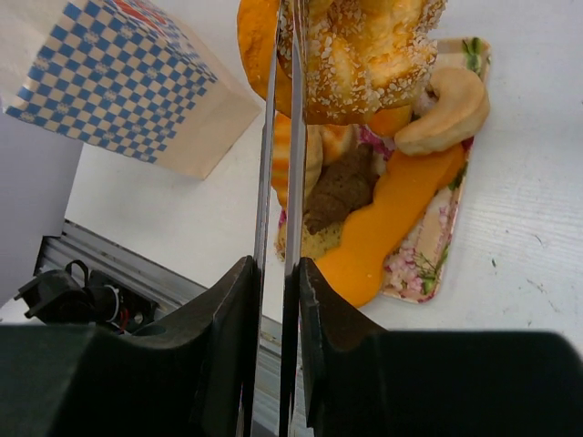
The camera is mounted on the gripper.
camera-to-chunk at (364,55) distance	17.3 centimetres
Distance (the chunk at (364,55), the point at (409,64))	2.3 centimetres
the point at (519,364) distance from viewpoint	3.2 centimetres
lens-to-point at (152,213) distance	64.3 centimetres
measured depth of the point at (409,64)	17.5 centimetres
